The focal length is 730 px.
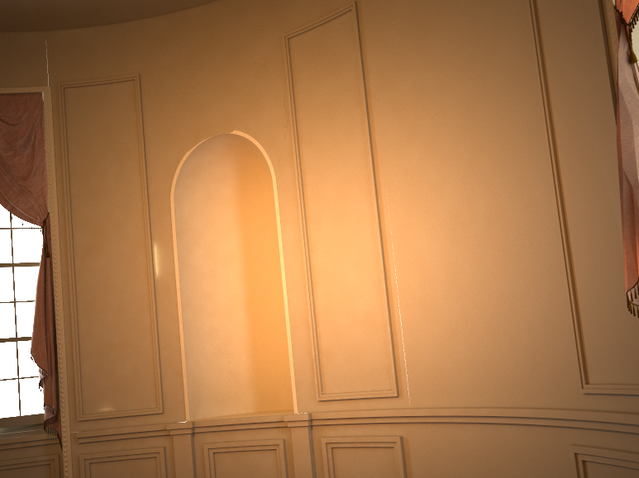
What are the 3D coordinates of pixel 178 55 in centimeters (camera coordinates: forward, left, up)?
(618, 117, 152)

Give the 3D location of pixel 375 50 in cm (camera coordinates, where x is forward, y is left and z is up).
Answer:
(519, -39, 131)

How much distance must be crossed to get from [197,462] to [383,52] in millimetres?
3385

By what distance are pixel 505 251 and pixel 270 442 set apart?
240 cm

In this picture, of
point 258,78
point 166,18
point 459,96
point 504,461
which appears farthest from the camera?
point 166,18

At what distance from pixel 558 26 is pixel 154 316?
373cm

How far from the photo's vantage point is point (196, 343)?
596 centimetres

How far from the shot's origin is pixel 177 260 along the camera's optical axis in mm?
5931

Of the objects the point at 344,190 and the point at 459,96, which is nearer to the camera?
the point at 459,96

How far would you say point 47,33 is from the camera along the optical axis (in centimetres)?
636

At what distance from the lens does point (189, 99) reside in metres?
6.10

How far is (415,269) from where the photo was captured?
483 centimetres

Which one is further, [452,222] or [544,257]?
[452,222]

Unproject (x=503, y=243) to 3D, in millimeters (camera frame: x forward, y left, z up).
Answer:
(4201, -1059, -24)

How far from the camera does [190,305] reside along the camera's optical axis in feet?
19.6

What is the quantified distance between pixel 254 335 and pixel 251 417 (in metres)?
0.82

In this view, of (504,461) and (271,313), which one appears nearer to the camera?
(504,461)

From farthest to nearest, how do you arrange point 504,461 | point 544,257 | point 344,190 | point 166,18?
point 166,18 → point 344,190 → point 504,461 → point 544,257

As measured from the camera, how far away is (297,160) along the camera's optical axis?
558 cm

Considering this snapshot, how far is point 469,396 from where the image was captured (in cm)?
443

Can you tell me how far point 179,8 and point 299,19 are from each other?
115 centimetres

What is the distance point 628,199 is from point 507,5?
1628 millimetres

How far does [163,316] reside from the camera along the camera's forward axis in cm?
589
